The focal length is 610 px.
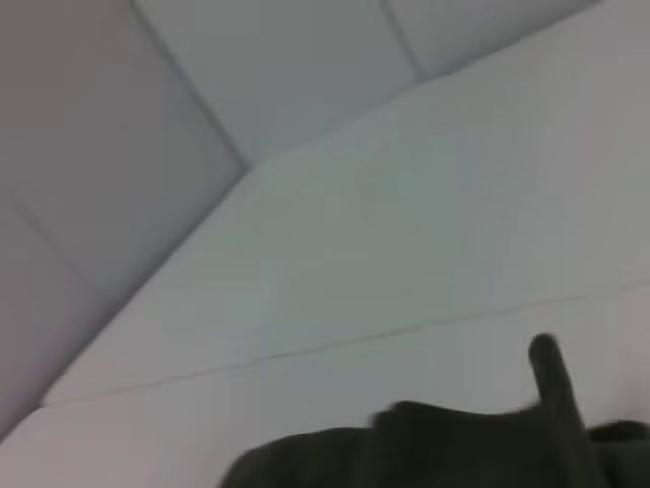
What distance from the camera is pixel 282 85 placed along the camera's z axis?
1.078 meters

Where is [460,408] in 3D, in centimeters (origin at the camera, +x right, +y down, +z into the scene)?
(7.2, 9.1, 34.5)

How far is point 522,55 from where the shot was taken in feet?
2.778

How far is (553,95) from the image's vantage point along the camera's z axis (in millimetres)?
658

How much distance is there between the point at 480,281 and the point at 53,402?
60.0 cm

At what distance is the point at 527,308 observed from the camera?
0.383m

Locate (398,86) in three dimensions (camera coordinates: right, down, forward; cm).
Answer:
(11.0, -25.6, 100.2)

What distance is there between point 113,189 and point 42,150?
0.115 metres

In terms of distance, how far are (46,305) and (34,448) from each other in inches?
8.23

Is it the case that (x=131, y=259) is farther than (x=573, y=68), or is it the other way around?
(x=131, y=259)

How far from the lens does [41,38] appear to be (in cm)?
89.9

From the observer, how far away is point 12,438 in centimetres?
76.1

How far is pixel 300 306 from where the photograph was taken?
588 millimetres

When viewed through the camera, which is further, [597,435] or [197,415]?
[197,415]

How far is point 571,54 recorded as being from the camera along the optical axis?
73.2cm

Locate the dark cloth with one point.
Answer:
(457, 447)

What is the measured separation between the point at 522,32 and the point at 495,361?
0.664 metres

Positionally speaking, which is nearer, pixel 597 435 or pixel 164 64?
pixel 597 435
